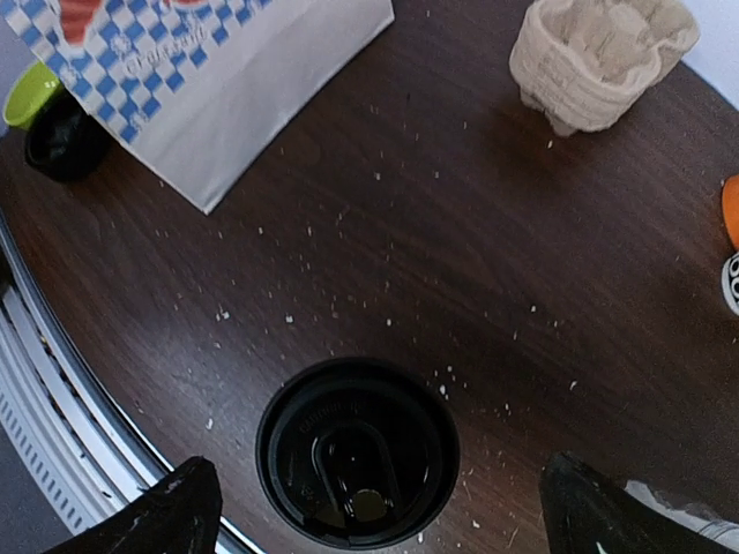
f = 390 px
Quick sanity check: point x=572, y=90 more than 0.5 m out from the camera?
no

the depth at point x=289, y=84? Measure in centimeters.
30.0 cm

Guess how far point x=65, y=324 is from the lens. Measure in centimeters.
28.3 cm

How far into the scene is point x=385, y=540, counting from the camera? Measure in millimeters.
140 mm

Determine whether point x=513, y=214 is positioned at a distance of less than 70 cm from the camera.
yes

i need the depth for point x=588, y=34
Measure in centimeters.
26.0 cm

